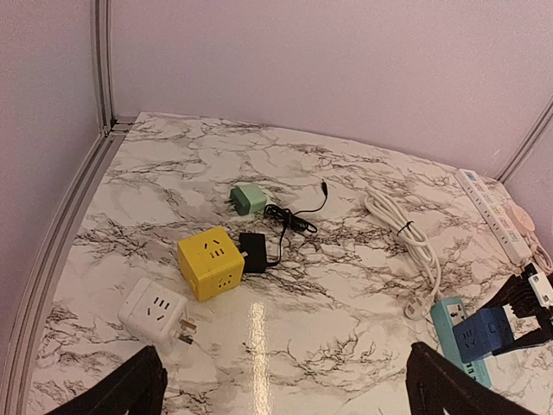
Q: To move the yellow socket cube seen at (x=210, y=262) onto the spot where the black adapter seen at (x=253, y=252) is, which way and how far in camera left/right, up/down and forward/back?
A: right 42 millimetres / up 3 millimetres / forward 64 millimetres
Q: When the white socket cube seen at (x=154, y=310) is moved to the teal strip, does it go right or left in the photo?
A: right
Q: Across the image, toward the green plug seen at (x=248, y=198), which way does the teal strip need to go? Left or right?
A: left
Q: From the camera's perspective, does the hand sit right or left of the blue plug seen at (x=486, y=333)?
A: left
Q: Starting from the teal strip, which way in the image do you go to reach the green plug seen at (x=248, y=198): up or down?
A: up
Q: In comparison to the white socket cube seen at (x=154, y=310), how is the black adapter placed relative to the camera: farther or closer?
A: farther
